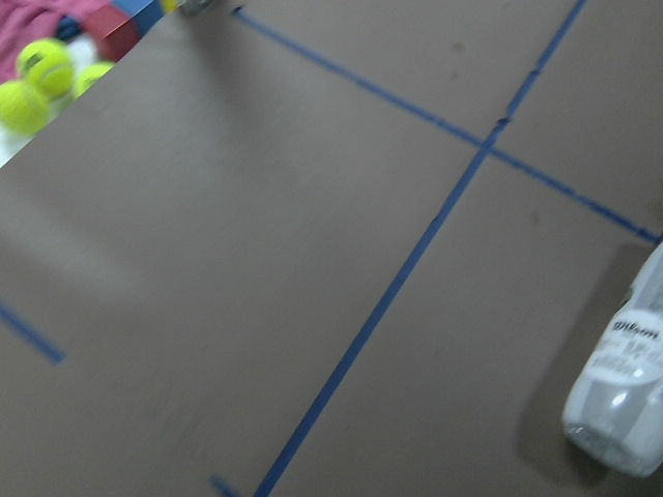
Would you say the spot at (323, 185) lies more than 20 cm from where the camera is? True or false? true
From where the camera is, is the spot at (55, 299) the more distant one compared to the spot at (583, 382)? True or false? true
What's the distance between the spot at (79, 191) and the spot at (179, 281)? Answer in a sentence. It comes to 14.3 cm.
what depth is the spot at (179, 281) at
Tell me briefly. 41.4 cm, roughly.
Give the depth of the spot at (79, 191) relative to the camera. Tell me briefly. Roughly 45.6 cm from the viewpoint.
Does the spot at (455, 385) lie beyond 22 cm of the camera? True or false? true
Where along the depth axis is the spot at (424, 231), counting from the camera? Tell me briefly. About 42.5 cm.
